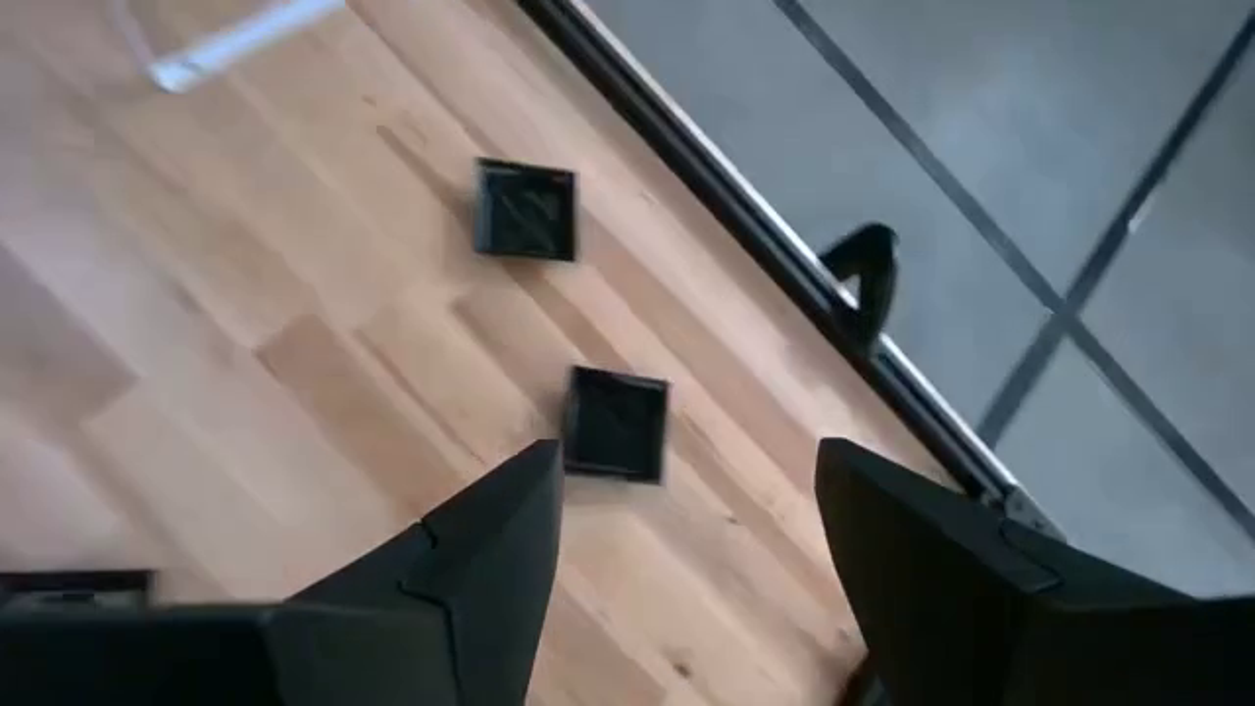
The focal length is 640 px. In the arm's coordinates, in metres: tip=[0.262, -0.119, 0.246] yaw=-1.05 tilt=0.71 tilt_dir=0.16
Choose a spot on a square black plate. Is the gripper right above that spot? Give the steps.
Square black plate: pixel (524, 208)
Where the gripper would land: (522, 519)
Offset right in the image ≈ -0.011 m
Offset up in the image ≈ 0.183 m
Image right, in the arm's axes = (cos(yaw), sin(yaw)) = (cos(-1.05), sin(-1.05)) = (0.498, -0.867)
Image up, in the arm's axes = (-sin(yaw), cos(yaw)) = (0.867, 0.498)
Move = offset right × image right + offset up × image up = -0.011 × (0.498, -0.867) + 0.183 × (0.867, 0.498) = (0.153, 0.101) m
Target = tip + move = (0.262, -0.119) + (0.153, 0.101) = (0.415, -0.018) m
Length of the move = √(0.153² + 0.101²) = 0.183 m
Lined up (within 0.02 m)? 0.183 ≥ 0.02, so no
